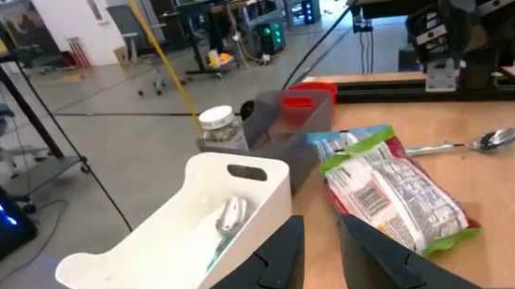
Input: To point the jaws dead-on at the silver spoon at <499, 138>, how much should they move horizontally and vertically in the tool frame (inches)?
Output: The in-plane displacement from the gripper axis to the silver spoon at <499, 138> amounts to 10.4 inches to the right and 1.6 inches down.
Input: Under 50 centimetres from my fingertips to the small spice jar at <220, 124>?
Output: Yes
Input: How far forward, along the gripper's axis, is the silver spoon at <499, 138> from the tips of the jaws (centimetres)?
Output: Around 29.3 centimetres forward.
